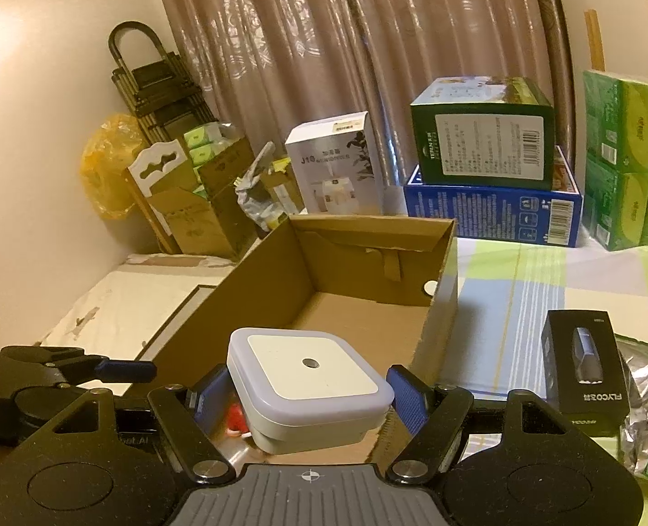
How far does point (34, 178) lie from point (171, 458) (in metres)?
1.638

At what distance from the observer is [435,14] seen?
1.053 metres

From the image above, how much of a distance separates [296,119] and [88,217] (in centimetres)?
112.8

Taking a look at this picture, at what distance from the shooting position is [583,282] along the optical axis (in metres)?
0.366

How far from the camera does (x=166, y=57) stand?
1559 millimetres

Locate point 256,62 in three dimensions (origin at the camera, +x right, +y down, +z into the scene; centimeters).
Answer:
(-32.6, -102.3, 147.9)

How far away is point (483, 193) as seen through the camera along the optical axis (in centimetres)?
45.0

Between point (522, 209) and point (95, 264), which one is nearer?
point (522, 209)

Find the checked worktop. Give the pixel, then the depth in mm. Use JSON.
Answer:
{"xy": [516, 284], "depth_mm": 403}

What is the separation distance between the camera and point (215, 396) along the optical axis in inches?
4.13

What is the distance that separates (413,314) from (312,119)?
1.417m

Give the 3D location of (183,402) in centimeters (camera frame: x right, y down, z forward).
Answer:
(-4.1, 4.1, 8.8)

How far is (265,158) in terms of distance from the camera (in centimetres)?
121.6

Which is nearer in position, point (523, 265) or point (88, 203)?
point (523, 265)

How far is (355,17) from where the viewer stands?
1.154m

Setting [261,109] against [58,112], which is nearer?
[58,112]

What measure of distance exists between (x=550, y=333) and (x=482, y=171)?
24.9 cm

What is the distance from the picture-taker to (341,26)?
3.940 ft
